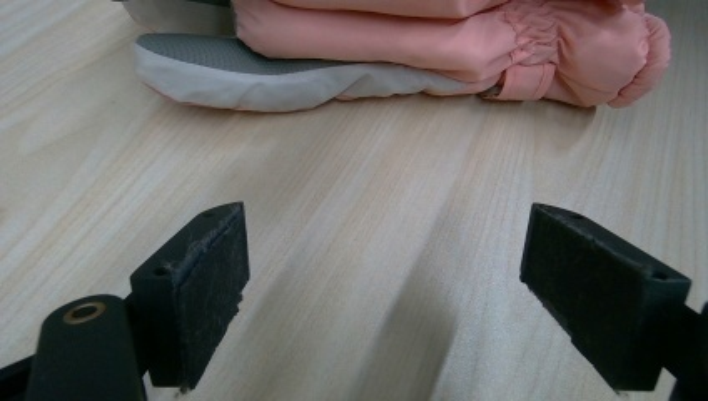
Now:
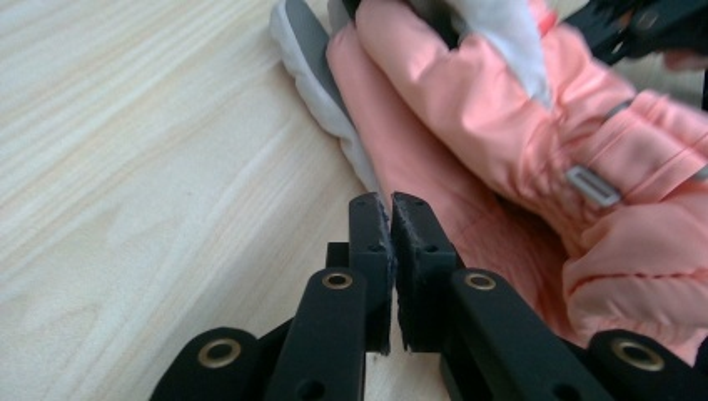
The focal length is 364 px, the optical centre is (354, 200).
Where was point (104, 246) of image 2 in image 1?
[15, 153]
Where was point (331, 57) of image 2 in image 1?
out of view
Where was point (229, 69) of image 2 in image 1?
out of view
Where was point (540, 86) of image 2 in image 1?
out of view
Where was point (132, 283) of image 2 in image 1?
[43, 187]
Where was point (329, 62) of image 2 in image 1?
out of view
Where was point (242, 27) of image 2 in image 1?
out of view
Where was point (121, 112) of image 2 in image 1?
[43, 32]
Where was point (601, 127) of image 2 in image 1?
out of view
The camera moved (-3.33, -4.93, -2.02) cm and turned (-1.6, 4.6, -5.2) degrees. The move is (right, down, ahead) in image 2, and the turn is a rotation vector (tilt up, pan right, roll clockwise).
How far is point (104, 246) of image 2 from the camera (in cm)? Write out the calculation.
In image 1: (15, 153)
Lens distortion: small
With the camera's turn undone = (15, 153) rotated by (1.6, -4.6, 5.2) degrees = (-39, 103)
Parallax in x = -39 − 104 = -143 px
Pixels from centre = -39 − 354 = -393 px
Depth = (focal length × move right − pixels from centre × move ahead) ÷ parallax = (364 × (-3.33) − (-393) × (-2.02)) ÷ (-143) = (-1212.12 − 793.86) ÷ (-143) = -2005.98 ÷ (-143) = 14.0 cm
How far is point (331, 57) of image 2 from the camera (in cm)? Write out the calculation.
In image 1: out of view, so can't triangulate
Estimated depth ≈ 16.8 cm
